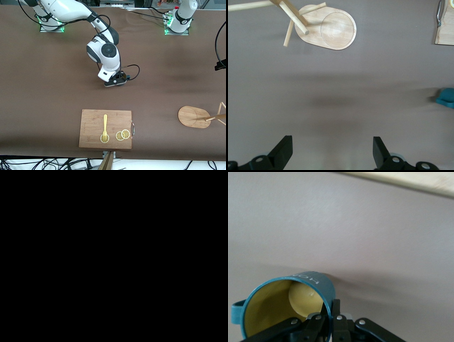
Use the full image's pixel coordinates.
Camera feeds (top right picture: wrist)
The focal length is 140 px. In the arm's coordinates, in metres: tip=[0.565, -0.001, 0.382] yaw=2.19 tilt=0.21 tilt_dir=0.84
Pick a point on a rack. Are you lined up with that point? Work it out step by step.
Rack: pixel (331, 29)
Where the gripper would land: (334, 73)
Error right in the image: about -0.007 m
Error up in the image: about 0.159 m
Image right, in the arm's axes = (cos(yaw), sin(yaw)) = (cos(2.19), sin(2.19)) = (-0.580, 0.814)
Image up, in the arm's axes = (-sin(yaw), cos(yaw)) = (-0.814, -0.580)
Move = error right * image right + error up * image up = -0.007 * (-0.580, 0.814) + 0.159 * (-0.814, -0.580) = (-0.125, -0.098) m
Target = tip + move = (0.565, -0.001) + (-0.125, -0.098) = (0.440, -0.099) m
Distance to move = sqrt((-0.125)^2 + (-0.098)^2) = 0.159 m
Lined up (within 0.02 m)? 0.159 >= 0.02, so no
